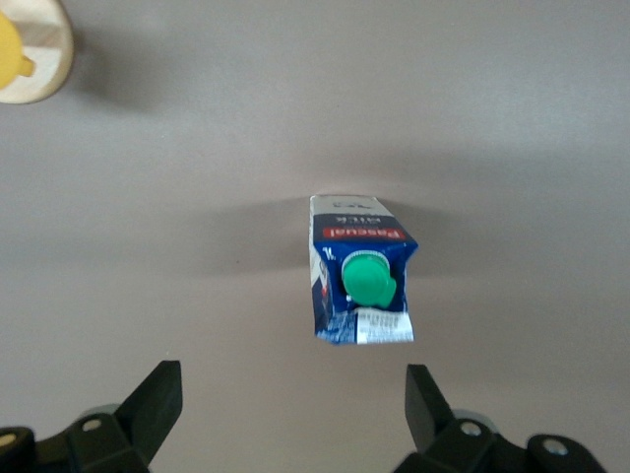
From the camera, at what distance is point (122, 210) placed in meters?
0.436

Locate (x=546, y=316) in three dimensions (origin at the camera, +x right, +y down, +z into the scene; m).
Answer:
(0.293, 0.097, 0.485)

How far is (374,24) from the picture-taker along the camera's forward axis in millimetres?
389

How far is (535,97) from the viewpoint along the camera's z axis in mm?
412

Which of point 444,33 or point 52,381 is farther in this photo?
point 52,381

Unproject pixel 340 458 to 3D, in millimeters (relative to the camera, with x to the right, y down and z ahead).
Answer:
(31, 310, 539)

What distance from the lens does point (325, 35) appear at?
0.391 metres

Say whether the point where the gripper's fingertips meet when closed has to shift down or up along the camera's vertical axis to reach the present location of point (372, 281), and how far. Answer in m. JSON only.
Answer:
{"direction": "up", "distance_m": 0.036}

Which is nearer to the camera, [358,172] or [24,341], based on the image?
[358,172]

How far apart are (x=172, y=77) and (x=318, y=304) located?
291 mm

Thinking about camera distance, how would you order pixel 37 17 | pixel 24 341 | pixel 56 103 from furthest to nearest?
pixel 24 341 > pixel 56 103 > pixel 37 17

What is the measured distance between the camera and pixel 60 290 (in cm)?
46.0

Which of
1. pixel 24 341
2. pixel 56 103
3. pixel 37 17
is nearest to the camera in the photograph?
pixel 37 17

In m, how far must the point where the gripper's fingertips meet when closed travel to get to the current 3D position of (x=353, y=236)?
0.130

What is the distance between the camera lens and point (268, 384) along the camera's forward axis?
19.82 inches

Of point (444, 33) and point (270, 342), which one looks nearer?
point (444, 33)

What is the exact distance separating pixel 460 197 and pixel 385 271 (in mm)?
240

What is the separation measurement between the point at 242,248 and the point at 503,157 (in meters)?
0.317

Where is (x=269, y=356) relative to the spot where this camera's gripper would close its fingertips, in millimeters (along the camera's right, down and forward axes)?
(-53, 87, 327)

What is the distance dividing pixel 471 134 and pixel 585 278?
0.237 meters

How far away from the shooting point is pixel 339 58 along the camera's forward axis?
39.7 centimetres

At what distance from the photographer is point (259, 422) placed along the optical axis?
51.9 centimetres

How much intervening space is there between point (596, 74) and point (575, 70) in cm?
2.4

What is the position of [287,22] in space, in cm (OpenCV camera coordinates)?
(-3.1, -22.3, 38.7)

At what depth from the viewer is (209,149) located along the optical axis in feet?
1.376

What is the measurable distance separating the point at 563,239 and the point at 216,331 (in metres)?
0.441

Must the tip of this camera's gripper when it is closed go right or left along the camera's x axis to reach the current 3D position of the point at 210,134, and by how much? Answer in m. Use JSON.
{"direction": "left", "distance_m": 0.107}
